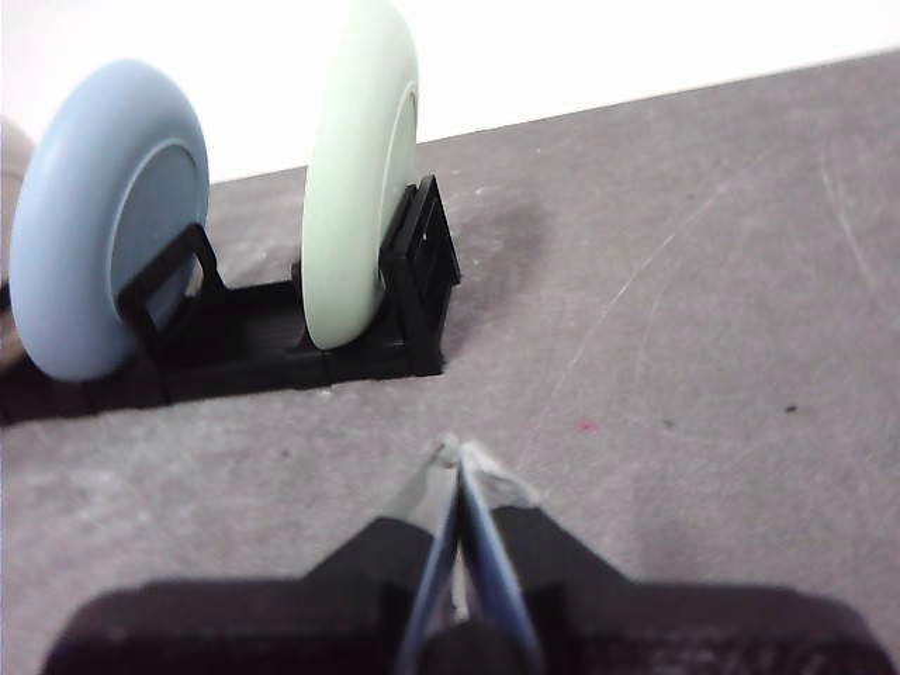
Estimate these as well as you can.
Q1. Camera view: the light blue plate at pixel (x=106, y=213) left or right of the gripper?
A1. left

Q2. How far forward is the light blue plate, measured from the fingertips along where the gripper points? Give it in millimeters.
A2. approximately 216 mm

